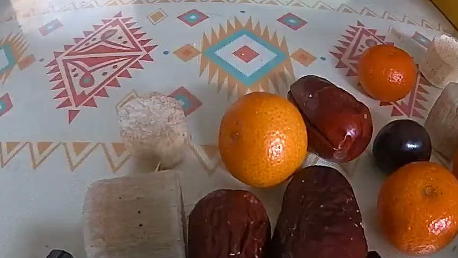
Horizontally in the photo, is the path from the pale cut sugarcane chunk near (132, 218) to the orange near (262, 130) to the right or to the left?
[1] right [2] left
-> [1]
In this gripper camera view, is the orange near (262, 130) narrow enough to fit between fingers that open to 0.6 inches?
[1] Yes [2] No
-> [2]
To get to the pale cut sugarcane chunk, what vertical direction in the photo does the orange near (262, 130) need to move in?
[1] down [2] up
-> [1]
